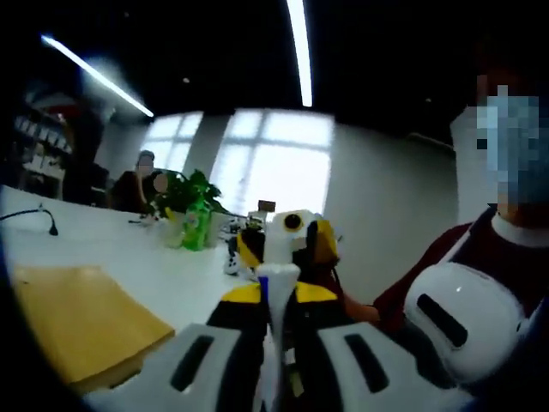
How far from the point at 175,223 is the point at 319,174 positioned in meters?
2.018

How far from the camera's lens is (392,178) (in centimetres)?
216.0

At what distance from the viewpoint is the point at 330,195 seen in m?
2.303

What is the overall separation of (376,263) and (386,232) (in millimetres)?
432

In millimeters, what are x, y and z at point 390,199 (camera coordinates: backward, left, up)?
(-2126, -1518, 64)

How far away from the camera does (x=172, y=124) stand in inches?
121.05

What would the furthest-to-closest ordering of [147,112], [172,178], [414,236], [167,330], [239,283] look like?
[147,112] > [414,236] > [172,178] > [239,283] > [167,330]

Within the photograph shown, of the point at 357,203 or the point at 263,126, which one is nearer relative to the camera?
the point at 357,203

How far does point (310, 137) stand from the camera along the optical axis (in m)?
2.491

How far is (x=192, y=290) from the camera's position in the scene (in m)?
0.331

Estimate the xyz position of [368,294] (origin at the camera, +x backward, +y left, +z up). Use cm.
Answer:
(-198.6, -119.4, -122.0)

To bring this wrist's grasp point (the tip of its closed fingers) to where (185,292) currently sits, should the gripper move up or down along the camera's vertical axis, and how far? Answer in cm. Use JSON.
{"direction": "down", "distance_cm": 13.7}

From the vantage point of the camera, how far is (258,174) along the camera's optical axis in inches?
100.06

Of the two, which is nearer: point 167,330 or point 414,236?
point 167,330

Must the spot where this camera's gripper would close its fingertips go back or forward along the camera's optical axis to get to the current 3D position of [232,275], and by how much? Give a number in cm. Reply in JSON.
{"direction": "forward", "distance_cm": 39.3}

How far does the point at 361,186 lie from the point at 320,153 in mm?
740

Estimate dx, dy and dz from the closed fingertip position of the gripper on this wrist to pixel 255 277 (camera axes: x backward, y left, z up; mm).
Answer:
(-385, 72, -172)

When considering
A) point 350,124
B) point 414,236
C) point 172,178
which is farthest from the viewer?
point 350,124

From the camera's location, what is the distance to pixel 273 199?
8.009ft

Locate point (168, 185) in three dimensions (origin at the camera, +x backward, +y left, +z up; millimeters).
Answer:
(-786, 566, 94)

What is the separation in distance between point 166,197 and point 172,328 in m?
0.781

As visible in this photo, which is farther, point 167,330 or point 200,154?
point 200,154

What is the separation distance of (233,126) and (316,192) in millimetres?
1768

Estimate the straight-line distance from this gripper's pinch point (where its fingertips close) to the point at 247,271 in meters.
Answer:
0.433

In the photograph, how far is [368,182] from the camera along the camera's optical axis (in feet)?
7.310

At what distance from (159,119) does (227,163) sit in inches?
99.85

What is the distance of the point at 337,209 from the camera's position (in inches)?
88.80
